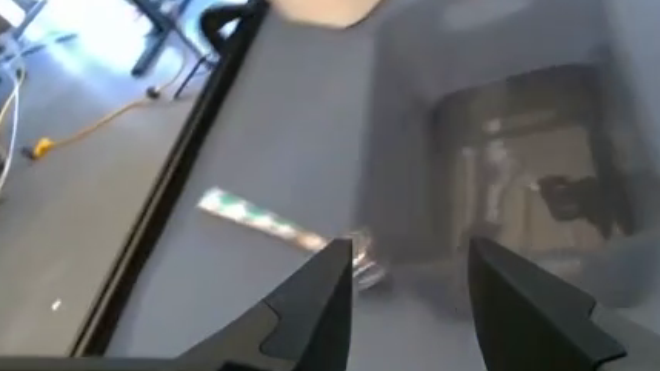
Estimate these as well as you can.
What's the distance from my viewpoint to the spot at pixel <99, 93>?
approx. 287.2 centimeters
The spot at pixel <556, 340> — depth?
approx. 6.6 centimeters
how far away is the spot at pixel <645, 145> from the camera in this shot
approx. 27.0 centimeters
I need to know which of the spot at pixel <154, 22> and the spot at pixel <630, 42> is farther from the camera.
the spot at pixel <154, 22>
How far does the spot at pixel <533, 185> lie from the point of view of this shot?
approx. 29.0 centimeters
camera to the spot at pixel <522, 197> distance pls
approx. 28.8 centimeters
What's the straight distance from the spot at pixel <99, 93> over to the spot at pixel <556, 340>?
approx. 315.0 centimeters
